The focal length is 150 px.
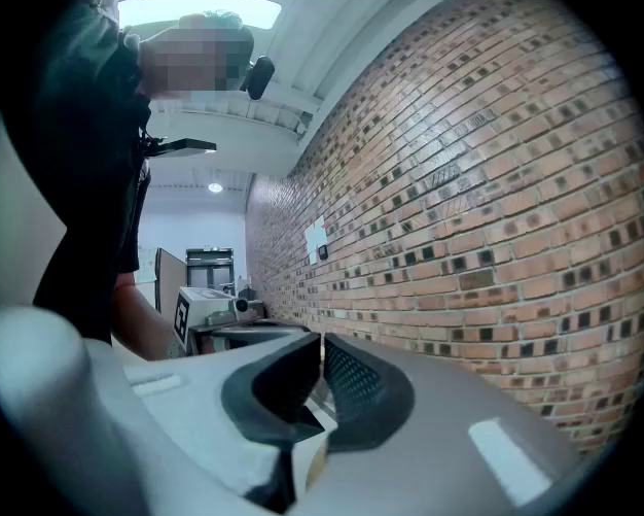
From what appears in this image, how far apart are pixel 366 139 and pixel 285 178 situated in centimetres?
133.7

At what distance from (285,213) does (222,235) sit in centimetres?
482.9

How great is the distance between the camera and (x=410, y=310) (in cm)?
57.0

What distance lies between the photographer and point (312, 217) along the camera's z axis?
48.94 inches

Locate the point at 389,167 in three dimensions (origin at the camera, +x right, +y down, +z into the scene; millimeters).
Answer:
(314, -422, 629)

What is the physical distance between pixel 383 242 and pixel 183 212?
22.505 ft

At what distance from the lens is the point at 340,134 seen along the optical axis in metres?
0.911

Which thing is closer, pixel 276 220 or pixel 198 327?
pixel 198 327

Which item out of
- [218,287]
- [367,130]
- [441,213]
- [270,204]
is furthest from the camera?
[218,287]

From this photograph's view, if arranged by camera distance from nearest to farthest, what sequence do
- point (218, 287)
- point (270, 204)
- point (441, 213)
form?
point (441, 213) < point (270, 204) < point (218, 287)

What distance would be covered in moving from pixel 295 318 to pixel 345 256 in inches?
40.49

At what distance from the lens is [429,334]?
0.495m

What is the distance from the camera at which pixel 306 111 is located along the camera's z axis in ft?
4.172

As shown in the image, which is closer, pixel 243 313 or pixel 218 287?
pixel 243 313

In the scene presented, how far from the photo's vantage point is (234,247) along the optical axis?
5.411 metres

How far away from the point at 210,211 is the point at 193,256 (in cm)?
183.3

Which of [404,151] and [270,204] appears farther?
[270,204]

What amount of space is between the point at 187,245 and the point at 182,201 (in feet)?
5.791

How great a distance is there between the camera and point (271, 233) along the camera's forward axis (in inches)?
92.46

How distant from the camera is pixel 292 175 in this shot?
1.604 meters

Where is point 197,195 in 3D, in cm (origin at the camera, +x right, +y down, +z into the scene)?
(-492.1, -246.5, 487.7)

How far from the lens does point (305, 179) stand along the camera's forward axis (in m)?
1.347

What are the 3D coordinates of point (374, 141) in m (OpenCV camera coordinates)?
(0.279, -0.611, 0.678)
